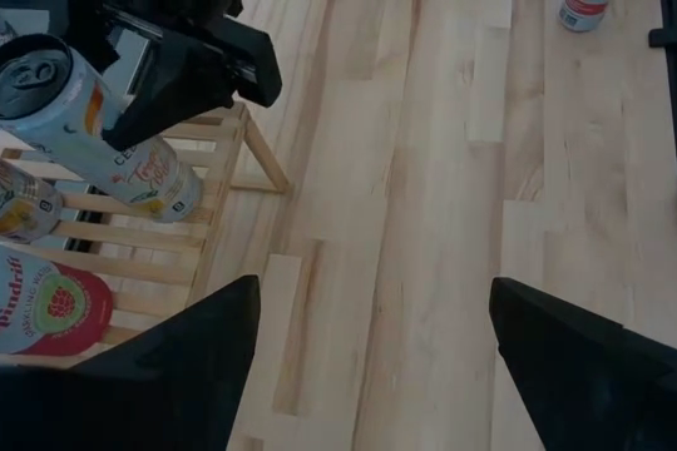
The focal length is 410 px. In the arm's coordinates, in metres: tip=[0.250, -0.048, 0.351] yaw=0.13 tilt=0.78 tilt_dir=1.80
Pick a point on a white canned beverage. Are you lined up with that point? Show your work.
White canned beverage: pixel (26, 306)
Going straight down, the gripper lands at: (389, 383)
Offset right in the picture: about -0.220 m
Offset up in the picture: about 0.031 m
Picture right, in the arm's axes = (cos(yaw), sin(yaw)) = (cos(0.13), sin(0.13)) = (0.992, 0.130)
Picture up, in the arm's axes = (-sin(yaw), cos(yaw)) = (-0.130, 0.992)
Move = offset right * picture right + offset up * picture up = -0.220 * (0.992, 0.130) + 0.031 * (-0.130, 0.992) = (-0.222, 0.002) m
New position = tip + move = (0.250, -0.048) + (-0.222, 0.002) = (0.028, -0.046) m
Distance to move = sqrt((-0.222)^2 + 0.002^2) = 0.222 m
Lined up (within 0.02 m)? 0.222 >= 0.02, so no
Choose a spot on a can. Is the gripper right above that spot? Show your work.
Can: pixel (40, 92)
Going straight down, the gripper lands at: (389, 383)
Offset right in the picture: about -0.173 m
Offset up in the picture: about 0.122 m
Picture right, in the arm's axes = (cos(yaw), sin(yaw)) = (cos(0.13), sin(0.13)) = (0.992, 0.130)
Picture up, in the arm's axes = (-sin(yaw), cos(yaw)) = (-0.130, 0.992)
Move = offset right * picture right + offset up * picture up = -0.173 * (0.992, 0.130) + 0.122 * (-0.130, 0.992) = (-0.187, 0.099) m
New position = tip + move = (0.250, -0.048) + (-0.187, 0.099) = (0.063, 0.051) m
Distance to move = sqrt((-0.187)^2 + 0.099^2) = 0.212 m
Lined up (within 0.02 m)? 0.212 >= 0.02, so no
